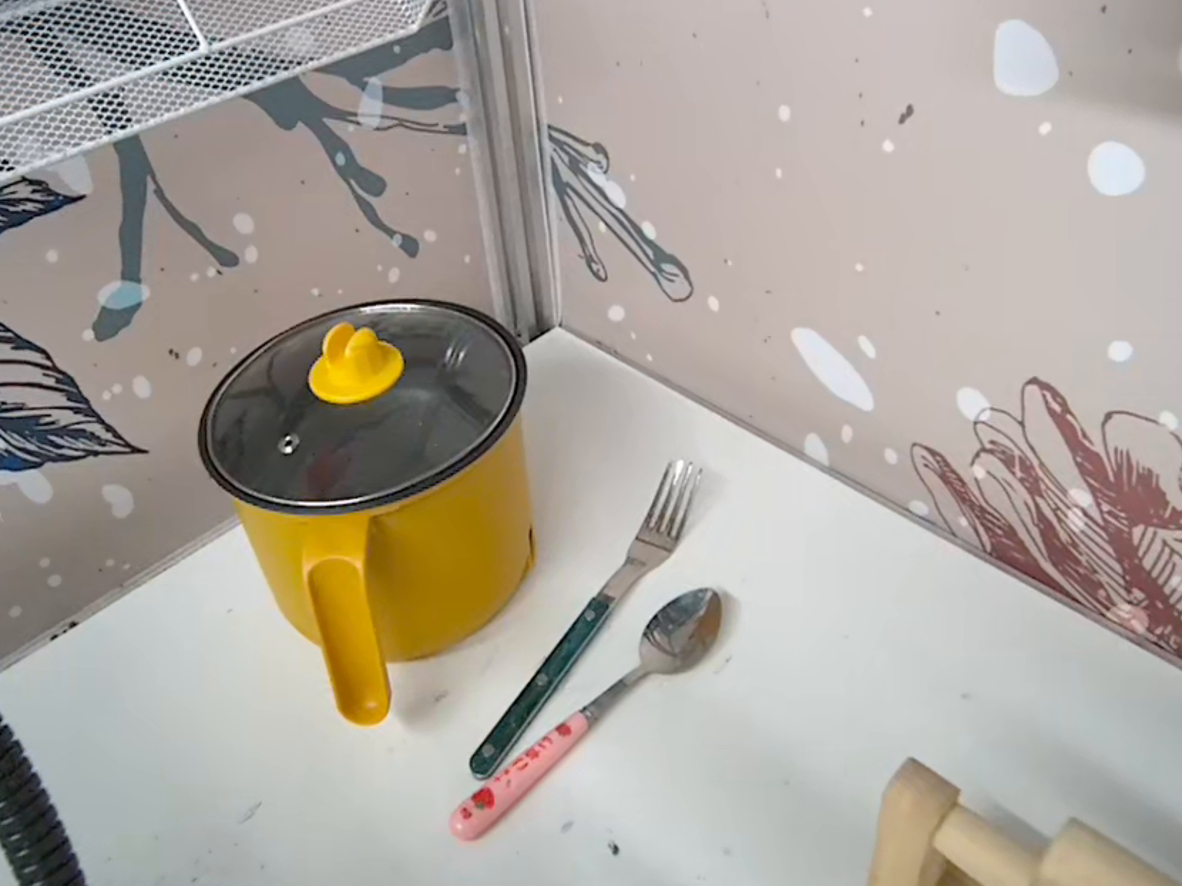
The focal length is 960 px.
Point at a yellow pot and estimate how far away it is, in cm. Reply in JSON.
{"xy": [358, 429], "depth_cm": 47.1}
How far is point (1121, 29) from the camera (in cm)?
40.1
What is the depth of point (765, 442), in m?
0.62
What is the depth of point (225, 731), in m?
0.51
